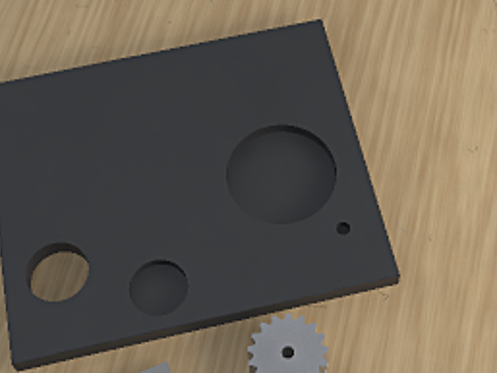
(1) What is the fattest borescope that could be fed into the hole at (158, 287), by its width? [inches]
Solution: 1.1 inches.
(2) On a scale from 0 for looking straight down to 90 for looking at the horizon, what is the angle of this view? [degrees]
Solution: 26 deg.
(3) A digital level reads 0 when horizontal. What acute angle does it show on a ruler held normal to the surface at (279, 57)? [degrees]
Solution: 90 deg.
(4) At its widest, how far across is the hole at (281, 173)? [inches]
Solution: 2.1 inches.
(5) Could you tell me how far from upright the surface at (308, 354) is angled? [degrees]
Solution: 90 deg.
